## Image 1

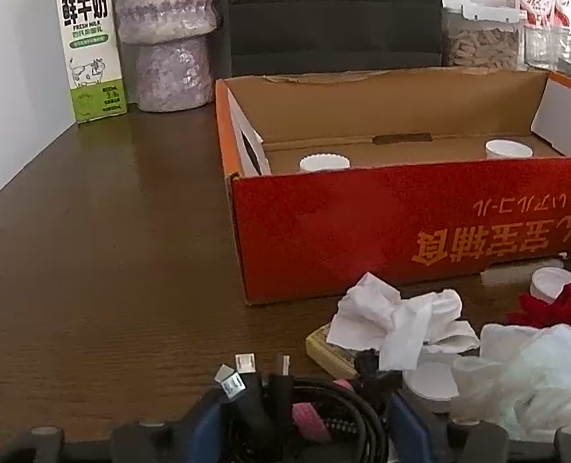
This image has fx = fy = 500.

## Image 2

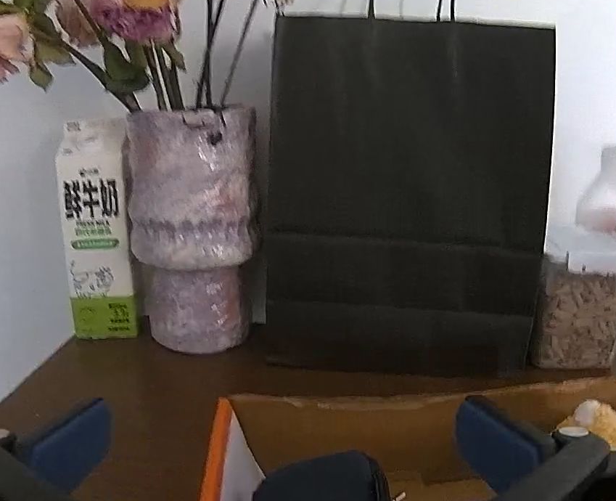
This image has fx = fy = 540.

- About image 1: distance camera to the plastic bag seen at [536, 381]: 13.0 cm.
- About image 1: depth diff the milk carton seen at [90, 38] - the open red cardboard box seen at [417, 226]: 33.6 cm.
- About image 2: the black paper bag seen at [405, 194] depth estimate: 47.3 cm.
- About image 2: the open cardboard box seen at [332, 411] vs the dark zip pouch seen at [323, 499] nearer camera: The dark zip pouch.
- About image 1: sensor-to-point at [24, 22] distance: 64.7 cm.
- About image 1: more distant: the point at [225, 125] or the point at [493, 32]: The point at [493, 32].
